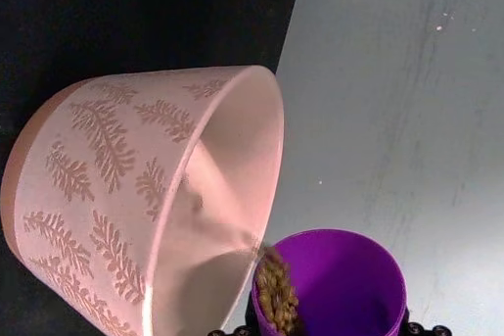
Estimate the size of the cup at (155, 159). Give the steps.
True span ≈ 10.0 cm
Endpoints: (82, 314), (199, 68)
Span in pixels = √((199 - 82)² + (314 - 68)²) = 272 px
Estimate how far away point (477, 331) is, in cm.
65.4
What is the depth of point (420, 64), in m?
0.702
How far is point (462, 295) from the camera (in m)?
0.662
